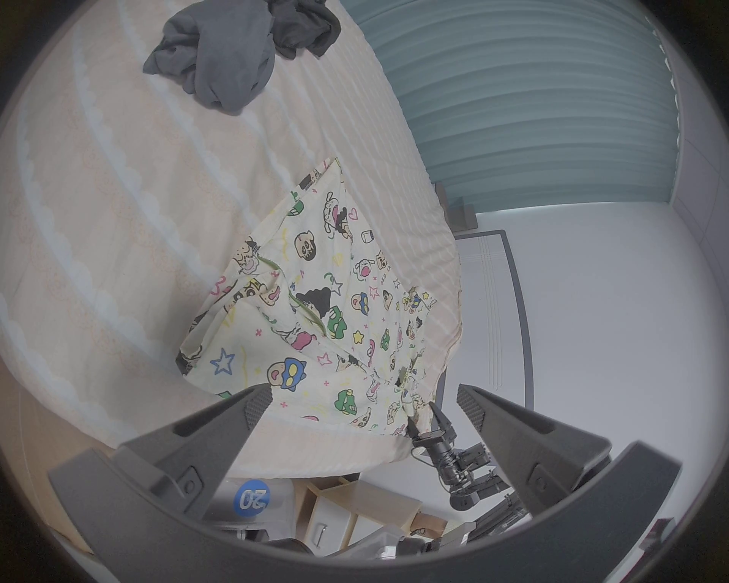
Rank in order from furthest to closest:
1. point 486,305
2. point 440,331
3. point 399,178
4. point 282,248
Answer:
point 486,305 → point 440,331 → point 399,178 → point 282,248

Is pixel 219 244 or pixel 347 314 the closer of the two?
pixel 219 244

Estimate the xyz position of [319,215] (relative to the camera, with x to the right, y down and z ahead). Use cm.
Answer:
(-6.2, -10.8, 26.2)

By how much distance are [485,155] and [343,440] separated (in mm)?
1791

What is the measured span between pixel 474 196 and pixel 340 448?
1904 millimetres

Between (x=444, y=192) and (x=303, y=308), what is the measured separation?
1.713 metres

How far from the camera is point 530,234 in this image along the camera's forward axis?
116.2 centimetres

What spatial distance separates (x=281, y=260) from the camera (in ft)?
0.672

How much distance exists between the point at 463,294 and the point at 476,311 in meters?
0.140

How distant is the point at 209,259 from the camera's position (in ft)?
0.486

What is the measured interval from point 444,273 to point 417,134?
112.7 cm

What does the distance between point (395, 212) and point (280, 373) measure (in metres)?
0.507

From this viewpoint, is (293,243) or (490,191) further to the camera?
(490,191)

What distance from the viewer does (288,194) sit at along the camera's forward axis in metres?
0.222

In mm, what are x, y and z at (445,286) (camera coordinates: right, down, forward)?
(326, -22, 754)

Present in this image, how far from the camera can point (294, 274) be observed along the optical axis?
22.0 cm

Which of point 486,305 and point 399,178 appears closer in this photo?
point 399,178

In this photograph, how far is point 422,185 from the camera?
91.5 centimetres

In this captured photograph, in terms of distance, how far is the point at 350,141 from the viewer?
0.363 m

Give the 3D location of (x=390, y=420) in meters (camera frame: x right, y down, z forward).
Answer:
(0.062, 0.299, 0.406)

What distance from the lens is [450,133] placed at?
1.088 metres

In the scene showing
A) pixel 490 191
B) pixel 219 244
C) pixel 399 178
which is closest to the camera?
pixel 219 244

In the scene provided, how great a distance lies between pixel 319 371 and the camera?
0.245 metres
